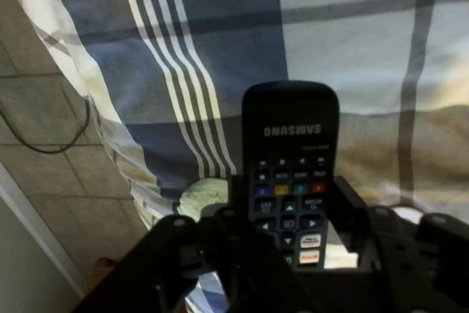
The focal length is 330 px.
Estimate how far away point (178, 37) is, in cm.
22.4
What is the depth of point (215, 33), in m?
0.22
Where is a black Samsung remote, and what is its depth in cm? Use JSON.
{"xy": [290, 108], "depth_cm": 13.4}
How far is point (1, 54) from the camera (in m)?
1.15
